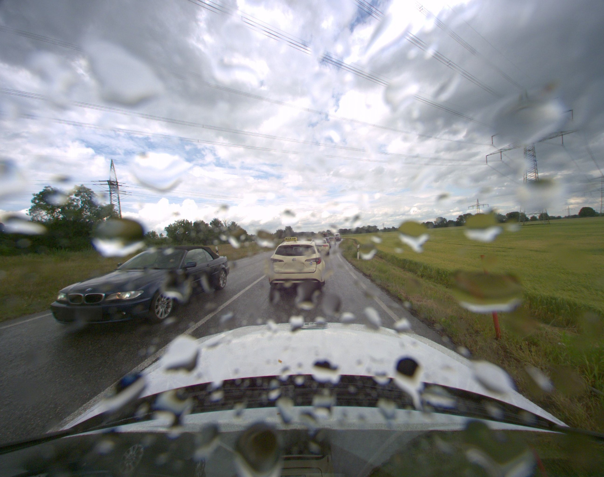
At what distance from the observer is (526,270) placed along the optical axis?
11.1 metres

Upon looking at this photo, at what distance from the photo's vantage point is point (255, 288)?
682cm

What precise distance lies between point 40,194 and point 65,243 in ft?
28.3

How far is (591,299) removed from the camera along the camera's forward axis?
6.14 metres

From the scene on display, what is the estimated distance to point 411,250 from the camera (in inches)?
979

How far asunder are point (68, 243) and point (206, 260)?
171 feet

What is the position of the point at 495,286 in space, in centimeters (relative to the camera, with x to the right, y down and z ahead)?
(658, 170, 787)

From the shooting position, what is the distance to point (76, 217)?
128ft

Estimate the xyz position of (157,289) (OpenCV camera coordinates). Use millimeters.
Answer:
(-3036, 1052, 4608)

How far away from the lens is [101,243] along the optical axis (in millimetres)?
42361

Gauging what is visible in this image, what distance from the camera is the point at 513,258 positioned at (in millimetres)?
14945

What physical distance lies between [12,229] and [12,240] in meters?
1.86

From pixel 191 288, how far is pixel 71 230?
5198 centimetres

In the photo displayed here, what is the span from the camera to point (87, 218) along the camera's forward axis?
132 feet

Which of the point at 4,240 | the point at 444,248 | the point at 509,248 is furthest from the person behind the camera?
the point at 4,240

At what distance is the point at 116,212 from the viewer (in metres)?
47.1

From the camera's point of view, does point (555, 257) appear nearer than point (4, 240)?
Yes

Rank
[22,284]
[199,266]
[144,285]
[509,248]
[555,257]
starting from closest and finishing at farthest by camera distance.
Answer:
1. [144,285]
2. [199,266]
3. [22,284]
4. [555,257]
5. [509,248]

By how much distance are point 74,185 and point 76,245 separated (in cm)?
1095

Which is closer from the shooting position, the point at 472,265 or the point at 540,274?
the point at 540,274

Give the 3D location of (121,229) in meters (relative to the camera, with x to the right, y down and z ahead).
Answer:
(-36.56, -1.55, 44.60)

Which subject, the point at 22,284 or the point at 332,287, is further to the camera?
the point at 22,284

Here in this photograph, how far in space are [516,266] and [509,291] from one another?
21.1 feet
